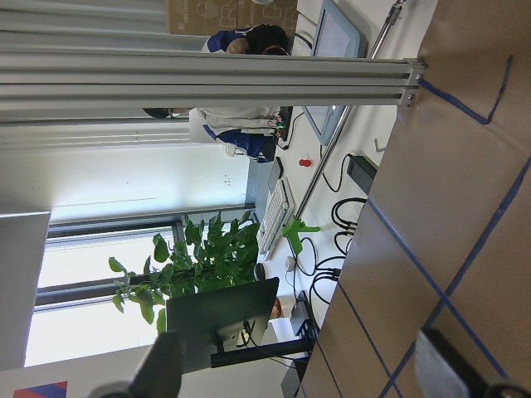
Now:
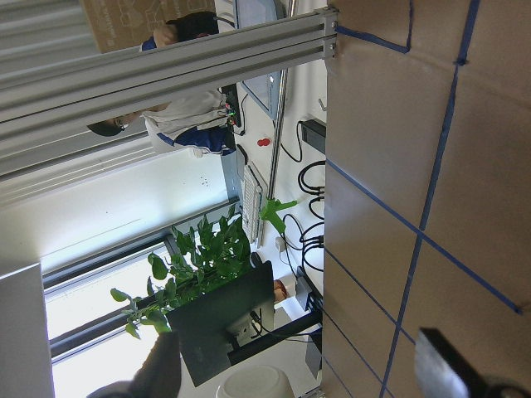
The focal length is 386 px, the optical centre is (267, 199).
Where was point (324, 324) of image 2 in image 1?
[313, 355]
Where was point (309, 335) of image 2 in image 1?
[293, 361]
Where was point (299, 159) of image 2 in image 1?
[336, 189]
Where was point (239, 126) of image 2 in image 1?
[284, 140]
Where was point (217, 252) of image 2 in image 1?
[221, 252]
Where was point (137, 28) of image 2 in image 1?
[209, 20]
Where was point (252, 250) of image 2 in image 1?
[259, 261]
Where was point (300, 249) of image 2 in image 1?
[310, 275]
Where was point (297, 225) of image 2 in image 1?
[313, 251]
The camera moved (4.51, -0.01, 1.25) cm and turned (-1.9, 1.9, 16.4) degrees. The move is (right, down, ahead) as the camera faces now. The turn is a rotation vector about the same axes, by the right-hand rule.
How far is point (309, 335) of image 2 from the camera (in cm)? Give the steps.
Match in image 1: (293, 361)
Lens distortion: small
Without the rotation = (293, 361) rotated by (1.9, -1.9, -16.4) degrees = (322, 334)
Shift in x = 322 − 309 = 13 px
Pixels from centre = 322 − 267 = 55 px
Depth = (focal length × move right − pixels from centre × move ahead) / shift = (386 × 4.51 − 55 × 1.25) / 13 = (1740.86 − 68.75) / 13 = 1672.11 / 13 = 128.6 cm
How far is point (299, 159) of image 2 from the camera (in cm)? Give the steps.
Match in image 1: (336, 189)
Lens distortion: small
Without the rotation = (336, 189) rotated by (1.9, -1.9, -16.4) degrees = (316, 159)
Shift in x = 316 − 299 = 17 px
Pixels from centre = 316 − 267 = 49 px
Depth = (focal length × move right − pixels from centre × move ahead) / shift = (386 × 4.51 − 49 × 1.25) / 17 = (1740.86 − 61.25) / 17 = 1679.61 / 17 = 98.8 cm
